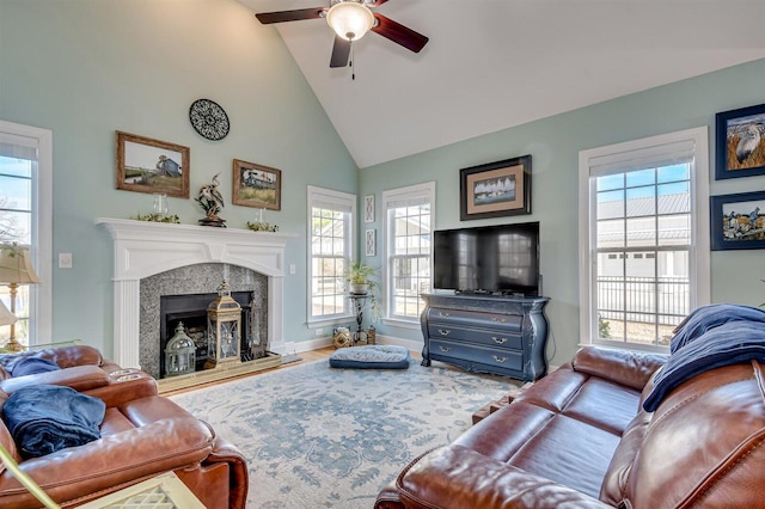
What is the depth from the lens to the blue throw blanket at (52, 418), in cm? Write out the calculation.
Opposite edges: (0, 411), (105, 411)
Physical span parallel to the image plane ≈ 38.1 cm
Span in the image = 105 - 0 = 105 px
Focal length ≈ 360 px
Depth = focal length · physical span / span in the image = 360 · 38.1 / 105 = 130.6 cm
